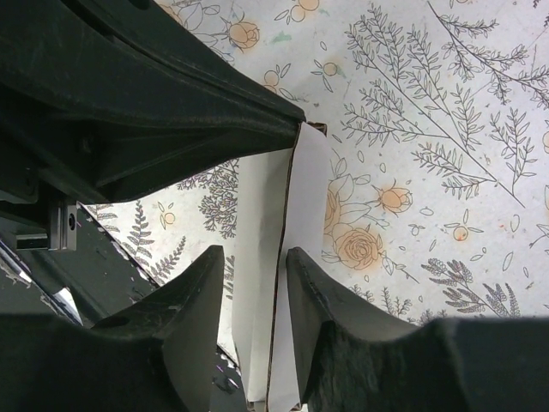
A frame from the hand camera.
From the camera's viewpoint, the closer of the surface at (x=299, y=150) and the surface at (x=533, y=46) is the surface at (x=299, y=150).
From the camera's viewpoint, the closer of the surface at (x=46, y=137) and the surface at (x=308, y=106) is the surface at (x=46, y=137).
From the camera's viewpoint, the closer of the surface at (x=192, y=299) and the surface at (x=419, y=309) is the surface at (x=192, y=299).
